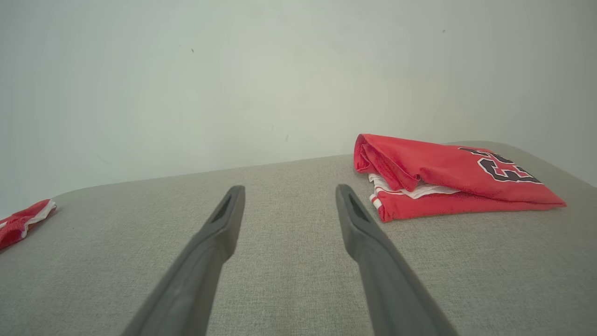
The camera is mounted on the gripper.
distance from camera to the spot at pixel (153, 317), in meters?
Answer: 0.053 meters
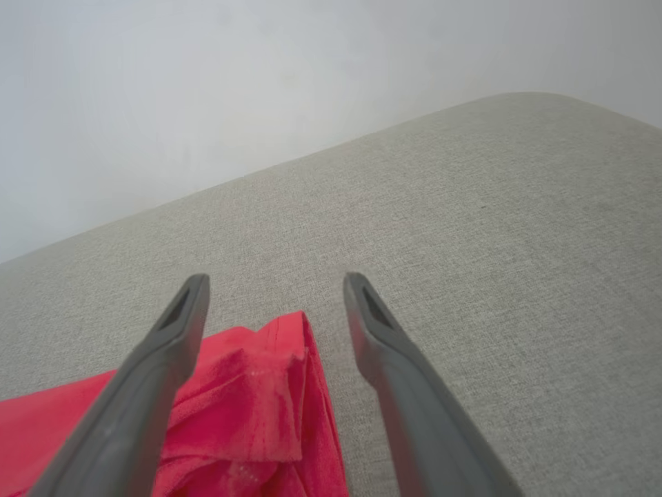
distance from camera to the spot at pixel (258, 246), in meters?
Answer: 0.250 meters
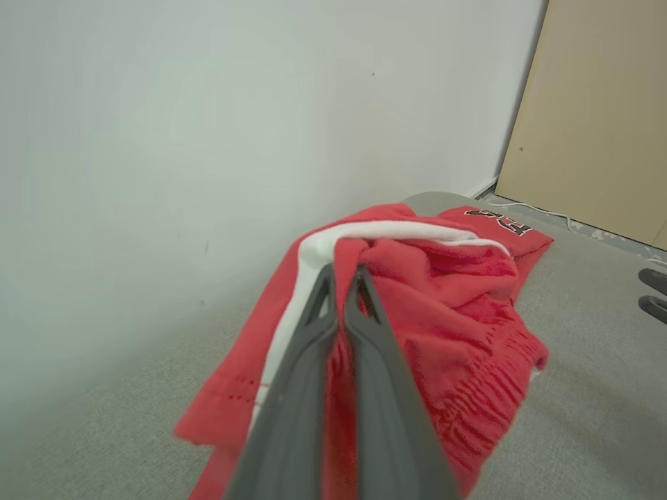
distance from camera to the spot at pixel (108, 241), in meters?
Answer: 0.393 meters
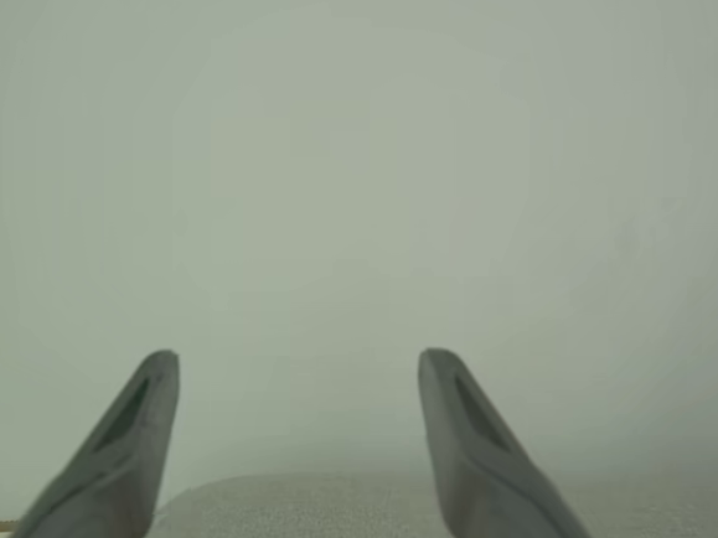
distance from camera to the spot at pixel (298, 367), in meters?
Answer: 0.545 meters
